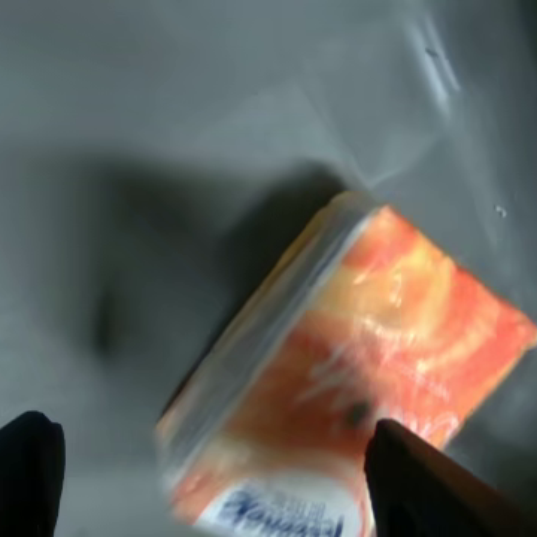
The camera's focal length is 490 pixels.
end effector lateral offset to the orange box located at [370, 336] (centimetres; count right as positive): 3.4
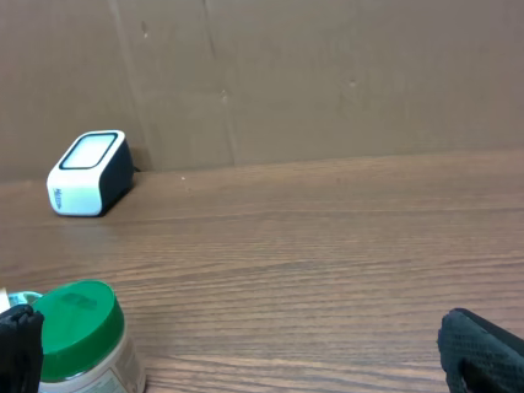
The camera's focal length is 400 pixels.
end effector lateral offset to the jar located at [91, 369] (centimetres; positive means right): -9.9
